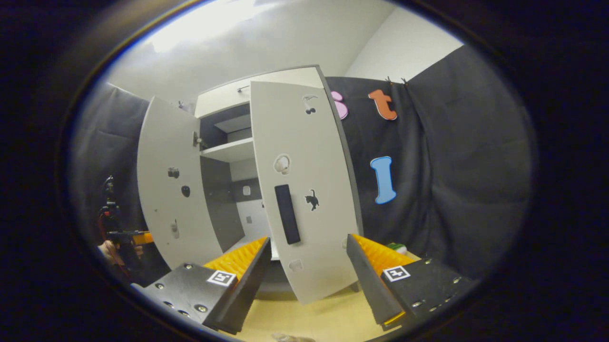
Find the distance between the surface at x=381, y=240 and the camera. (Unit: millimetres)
806 millimetres
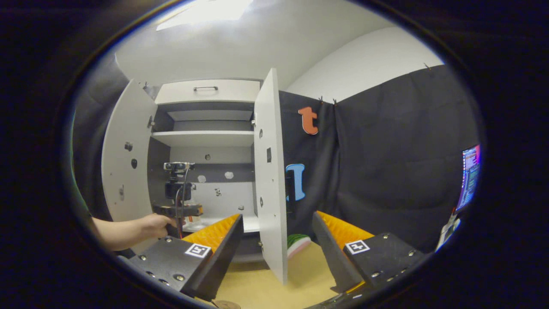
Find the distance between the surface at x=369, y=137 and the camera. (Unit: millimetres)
901 millimetres
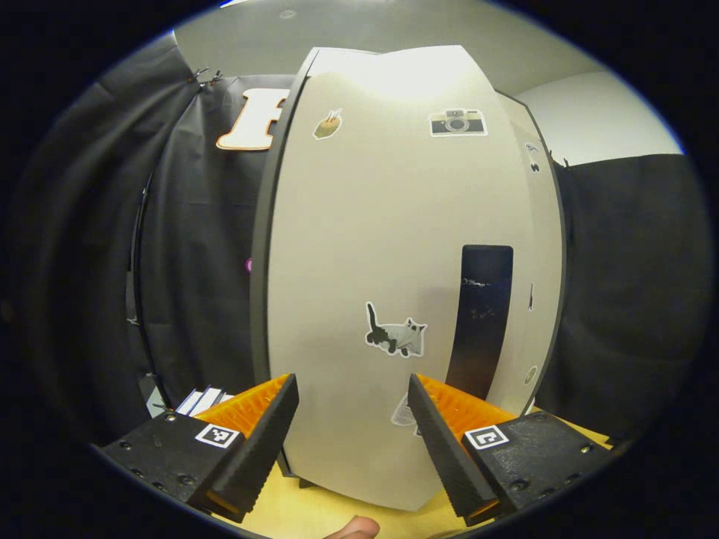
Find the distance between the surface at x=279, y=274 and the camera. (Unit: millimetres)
245 millimetres
